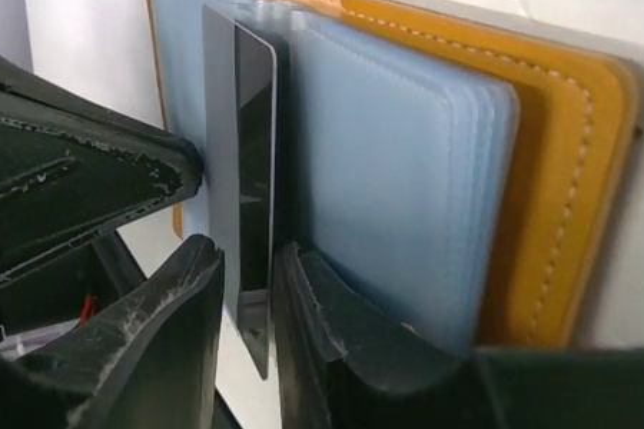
- Estimate the camera's range to the card holder near (x=568, y=86). Measure in cm. Number only.
= 7.8
- In which lateral direction, left or right, does the card holder near (x=568, y=86) sit relative to the gripper?
= right
